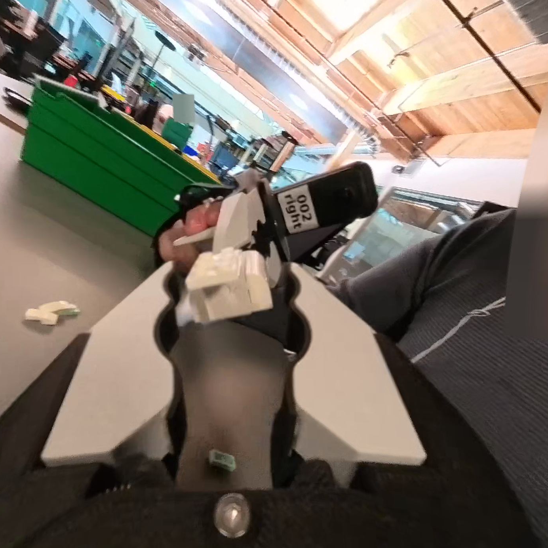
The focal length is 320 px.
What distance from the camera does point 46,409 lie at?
0.206 ft

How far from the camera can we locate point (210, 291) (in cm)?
11.7

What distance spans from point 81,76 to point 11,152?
5101 mm

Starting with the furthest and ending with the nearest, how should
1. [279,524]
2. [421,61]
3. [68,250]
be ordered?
[421,61] → [68,250] → [279,524]

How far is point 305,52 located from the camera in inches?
211.10

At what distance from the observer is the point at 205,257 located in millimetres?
135

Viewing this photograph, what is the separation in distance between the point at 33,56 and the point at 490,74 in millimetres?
5083

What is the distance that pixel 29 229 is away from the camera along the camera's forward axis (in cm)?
26.6

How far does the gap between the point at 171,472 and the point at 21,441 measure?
11.5 centimetres

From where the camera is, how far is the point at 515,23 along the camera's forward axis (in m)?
3.409

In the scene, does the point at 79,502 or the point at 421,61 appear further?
the point at 421,61

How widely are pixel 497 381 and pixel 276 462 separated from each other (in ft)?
0.611

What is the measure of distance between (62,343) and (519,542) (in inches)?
8.36

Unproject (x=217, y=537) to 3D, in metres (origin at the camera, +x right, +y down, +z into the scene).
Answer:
(-0.008, 0.039, 0.044)

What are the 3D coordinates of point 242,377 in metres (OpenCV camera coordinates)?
(-0.029, 0.095, 0.284)

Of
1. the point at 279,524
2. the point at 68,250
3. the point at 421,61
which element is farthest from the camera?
the point at 421,61

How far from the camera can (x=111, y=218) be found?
16.53 inches

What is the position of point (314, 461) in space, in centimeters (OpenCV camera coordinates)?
(0.8, 3.7, 6.1)

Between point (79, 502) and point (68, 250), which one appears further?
point (68, 250)

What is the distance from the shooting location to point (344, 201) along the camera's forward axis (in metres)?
0.280

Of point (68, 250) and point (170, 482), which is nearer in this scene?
point (170, 482)

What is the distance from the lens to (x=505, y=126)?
4.750 meters
